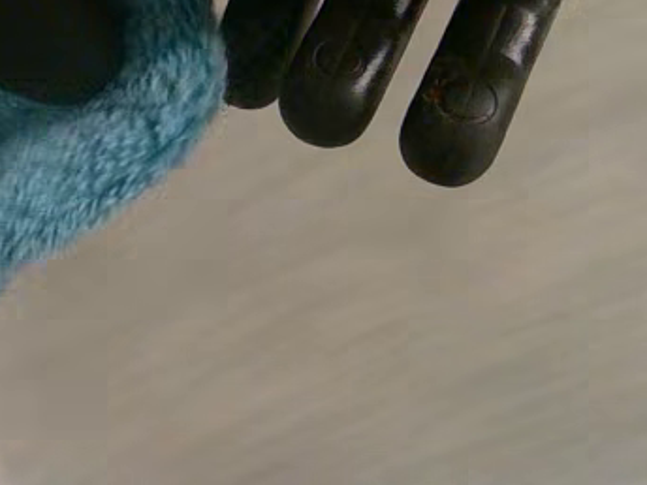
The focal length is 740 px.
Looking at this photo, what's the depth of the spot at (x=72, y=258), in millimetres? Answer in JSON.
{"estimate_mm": 552}

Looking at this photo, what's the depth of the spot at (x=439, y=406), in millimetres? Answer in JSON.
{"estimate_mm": 617}

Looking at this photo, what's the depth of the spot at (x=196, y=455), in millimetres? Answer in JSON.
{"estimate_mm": 602}

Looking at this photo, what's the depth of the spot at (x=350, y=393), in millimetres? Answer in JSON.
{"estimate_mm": 606}

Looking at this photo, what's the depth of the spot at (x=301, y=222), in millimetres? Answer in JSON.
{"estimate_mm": 568}

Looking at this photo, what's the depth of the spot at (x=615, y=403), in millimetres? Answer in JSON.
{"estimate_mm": 635}

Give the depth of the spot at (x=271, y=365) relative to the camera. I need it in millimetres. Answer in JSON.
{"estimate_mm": 592}

